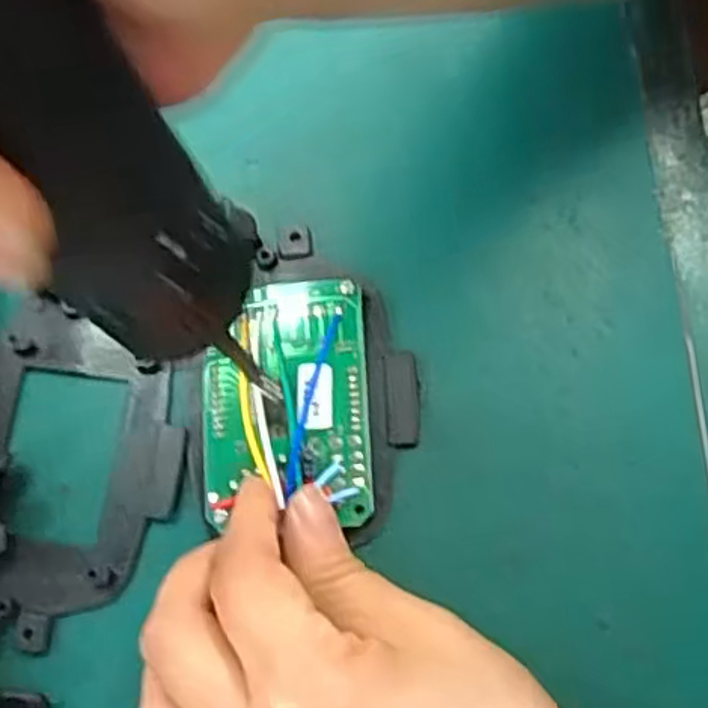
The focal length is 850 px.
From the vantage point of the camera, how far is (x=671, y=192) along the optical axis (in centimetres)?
27.7

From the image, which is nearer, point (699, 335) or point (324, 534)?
point (324, 534)

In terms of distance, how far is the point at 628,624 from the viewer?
9.53 inches

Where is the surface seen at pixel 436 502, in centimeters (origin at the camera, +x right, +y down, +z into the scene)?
(2.5, 4.5, 25.1)

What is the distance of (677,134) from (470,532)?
5.68 inches

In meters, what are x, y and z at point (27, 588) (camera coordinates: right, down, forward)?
(-0.099, 0.072, 0.249)

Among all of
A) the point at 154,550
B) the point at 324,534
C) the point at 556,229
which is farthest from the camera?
the point at 556,229

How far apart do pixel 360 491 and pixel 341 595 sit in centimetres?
3.8

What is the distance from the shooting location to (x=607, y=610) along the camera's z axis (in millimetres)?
244

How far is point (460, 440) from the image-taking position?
0.852ft

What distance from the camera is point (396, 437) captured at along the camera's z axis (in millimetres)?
256

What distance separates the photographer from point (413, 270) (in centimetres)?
27.5

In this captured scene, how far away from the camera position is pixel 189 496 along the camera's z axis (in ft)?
0.836

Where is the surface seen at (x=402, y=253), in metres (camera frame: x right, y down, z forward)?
(0.015, -0.030, 0.276)

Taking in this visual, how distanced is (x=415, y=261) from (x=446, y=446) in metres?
0.061

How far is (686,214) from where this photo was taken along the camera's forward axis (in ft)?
0.902

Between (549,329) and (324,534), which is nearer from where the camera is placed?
(324,534)

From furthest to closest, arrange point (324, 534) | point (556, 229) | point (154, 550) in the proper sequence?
point (556, 229)
point (154, 550)
point (324, 534)

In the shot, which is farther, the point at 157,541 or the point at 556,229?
the point at 556,229

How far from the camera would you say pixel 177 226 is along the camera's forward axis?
0.161 m

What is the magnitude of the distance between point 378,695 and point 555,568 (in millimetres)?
92

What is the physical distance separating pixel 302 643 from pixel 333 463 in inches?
2.90

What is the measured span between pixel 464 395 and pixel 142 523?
107 mm
